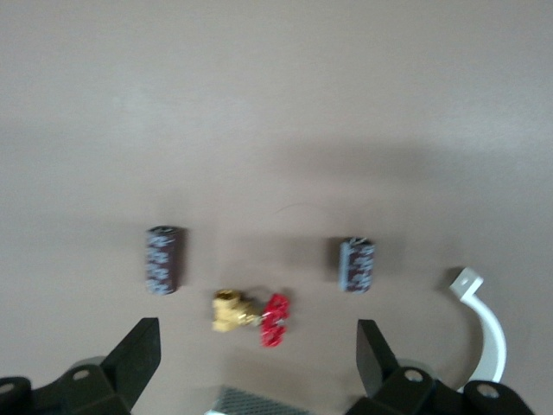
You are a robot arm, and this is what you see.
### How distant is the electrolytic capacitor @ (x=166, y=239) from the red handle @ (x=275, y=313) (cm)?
Close to 12.1cm.

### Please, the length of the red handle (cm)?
4.8cm or so.

